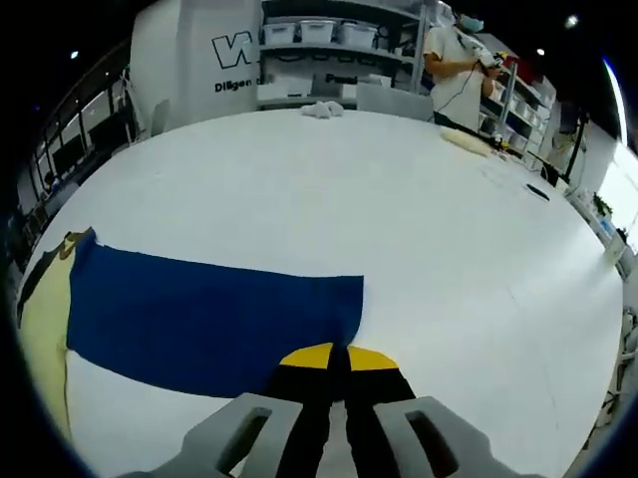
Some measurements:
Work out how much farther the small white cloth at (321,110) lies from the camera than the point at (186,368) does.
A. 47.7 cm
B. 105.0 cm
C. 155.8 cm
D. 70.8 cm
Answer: A.
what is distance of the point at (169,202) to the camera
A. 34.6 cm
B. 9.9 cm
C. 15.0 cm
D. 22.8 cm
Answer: D.
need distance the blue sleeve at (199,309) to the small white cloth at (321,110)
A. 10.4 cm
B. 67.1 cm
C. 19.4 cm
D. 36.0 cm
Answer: B.
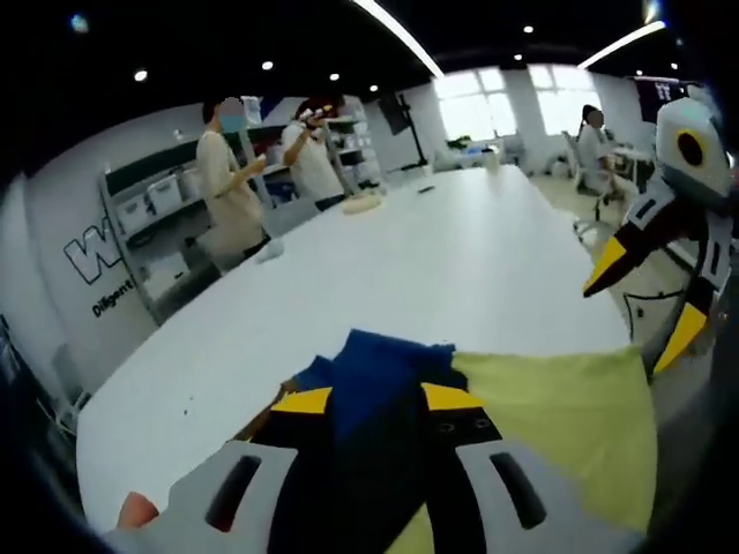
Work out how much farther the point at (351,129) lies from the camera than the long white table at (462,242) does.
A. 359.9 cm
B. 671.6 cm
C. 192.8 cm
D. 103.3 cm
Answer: A.
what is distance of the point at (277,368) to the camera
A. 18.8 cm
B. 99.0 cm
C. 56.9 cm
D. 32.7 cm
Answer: D.
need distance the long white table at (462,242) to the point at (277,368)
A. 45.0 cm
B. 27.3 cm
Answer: A.
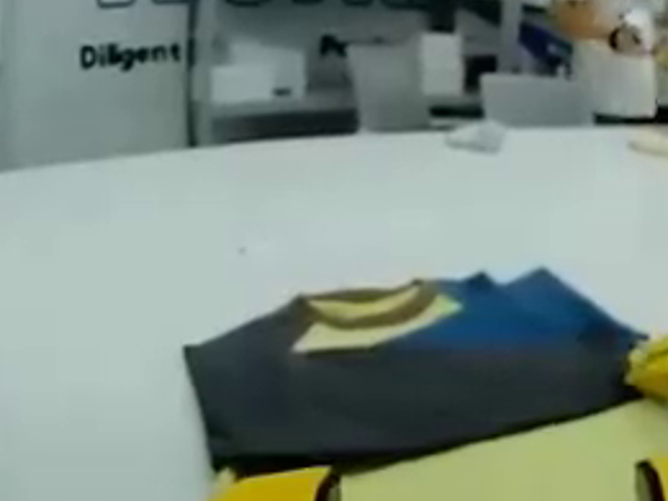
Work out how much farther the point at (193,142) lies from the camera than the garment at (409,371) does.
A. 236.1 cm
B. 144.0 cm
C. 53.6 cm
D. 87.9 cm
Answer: A.
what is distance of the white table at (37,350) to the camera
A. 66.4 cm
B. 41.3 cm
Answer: B.
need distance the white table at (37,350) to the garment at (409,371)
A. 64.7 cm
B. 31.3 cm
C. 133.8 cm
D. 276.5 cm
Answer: B.
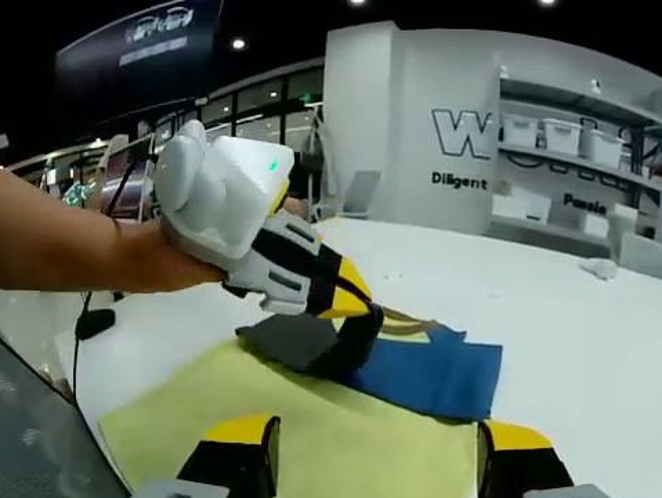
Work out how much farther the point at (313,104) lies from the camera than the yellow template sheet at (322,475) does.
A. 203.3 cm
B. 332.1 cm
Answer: B.
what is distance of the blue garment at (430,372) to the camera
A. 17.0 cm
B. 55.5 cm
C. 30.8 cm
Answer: C.
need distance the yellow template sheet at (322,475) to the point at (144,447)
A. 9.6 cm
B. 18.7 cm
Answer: B.
